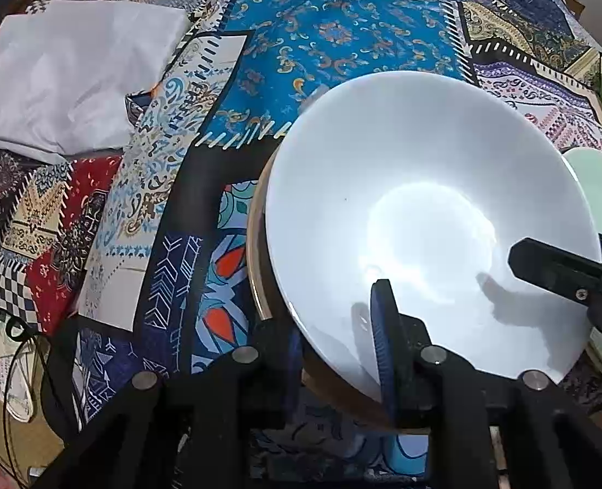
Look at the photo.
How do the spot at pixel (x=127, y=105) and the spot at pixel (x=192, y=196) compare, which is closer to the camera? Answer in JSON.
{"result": "spot at pixel (x=192, y=196)"}
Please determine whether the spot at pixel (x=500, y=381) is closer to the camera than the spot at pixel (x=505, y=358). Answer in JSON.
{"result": true}
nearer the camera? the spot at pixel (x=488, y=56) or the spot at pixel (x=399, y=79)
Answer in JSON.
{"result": "spot at pixel (x=399, y=79)"}
